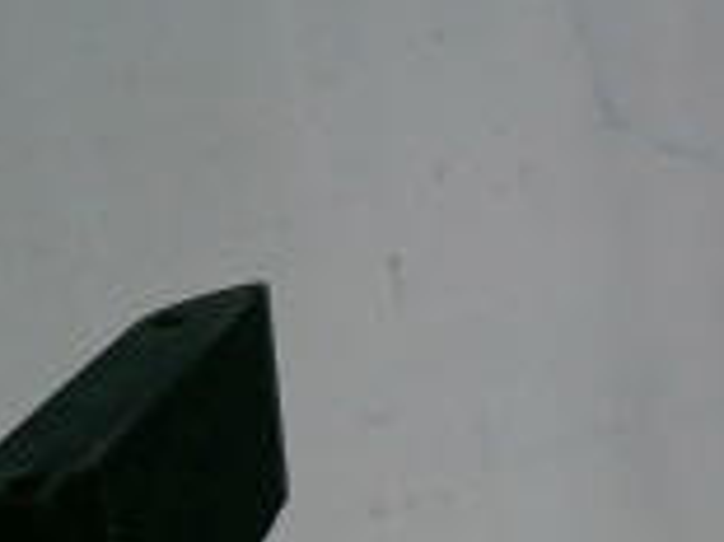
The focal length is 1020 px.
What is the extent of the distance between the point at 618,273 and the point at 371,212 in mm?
69

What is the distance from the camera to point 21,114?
0.276 metres

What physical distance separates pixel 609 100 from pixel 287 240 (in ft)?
0.305

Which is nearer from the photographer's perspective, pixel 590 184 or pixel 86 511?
pixel 86 511

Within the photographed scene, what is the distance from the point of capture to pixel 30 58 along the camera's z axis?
0.897 ft

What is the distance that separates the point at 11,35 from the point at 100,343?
3.15 inches

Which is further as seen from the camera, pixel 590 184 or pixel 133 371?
pixel 590 184

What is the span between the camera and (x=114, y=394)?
0.083m

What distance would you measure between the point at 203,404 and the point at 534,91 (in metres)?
0.195

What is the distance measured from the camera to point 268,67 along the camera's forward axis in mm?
269

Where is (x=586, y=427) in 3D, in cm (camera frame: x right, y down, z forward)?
(6.4, 4.4, 28.2)

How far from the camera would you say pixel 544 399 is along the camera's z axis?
0.281 metres

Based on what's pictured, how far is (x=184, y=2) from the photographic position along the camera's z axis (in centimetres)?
26.8

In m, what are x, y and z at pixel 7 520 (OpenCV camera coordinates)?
(-0.022, 0.016, 0.071)

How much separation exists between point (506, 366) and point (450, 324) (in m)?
0.020

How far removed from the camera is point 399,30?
26.5 cm

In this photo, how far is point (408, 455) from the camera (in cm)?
28.6

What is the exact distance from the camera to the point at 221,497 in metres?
0.091

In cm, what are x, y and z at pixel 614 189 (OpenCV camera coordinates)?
(6.8, -2.2, 26.8)

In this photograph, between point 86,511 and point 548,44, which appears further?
point 548,44

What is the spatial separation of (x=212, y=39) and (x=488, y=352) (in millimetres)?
108
